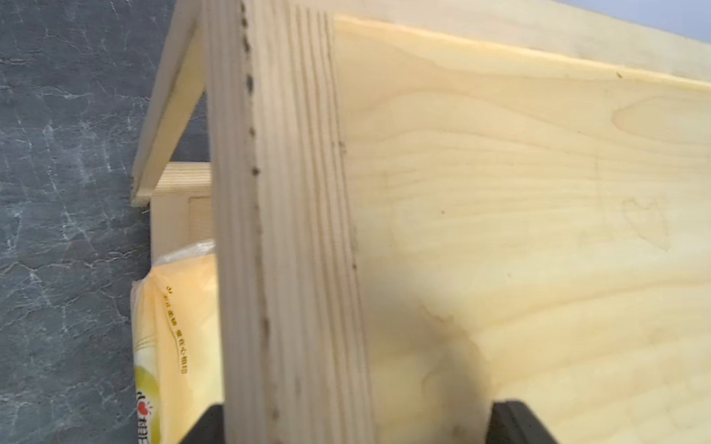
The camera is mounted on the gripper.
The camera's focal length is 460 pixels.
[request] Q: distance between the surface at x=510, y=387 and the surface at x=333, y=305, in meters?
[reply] Straight line: 0.048 m.
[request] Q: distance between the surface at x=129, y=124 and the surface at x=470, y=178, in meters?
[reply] Straight line: 0.241 m.
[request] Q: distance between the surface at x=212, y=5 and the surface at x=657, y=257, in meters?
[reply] Straight line: 0.138 m.
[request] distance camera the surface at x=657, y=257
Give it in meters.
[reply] Roughly 0.139 m.
